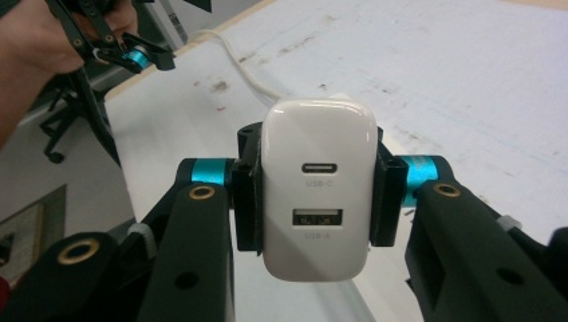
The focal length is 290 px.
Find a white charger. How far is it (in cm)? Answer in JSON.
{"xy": [318, 141], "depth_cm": 8.9}
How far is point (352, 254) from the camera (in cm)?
9.5
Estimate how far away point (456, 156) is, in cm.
24.3
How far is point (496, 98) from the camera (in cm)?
26.8
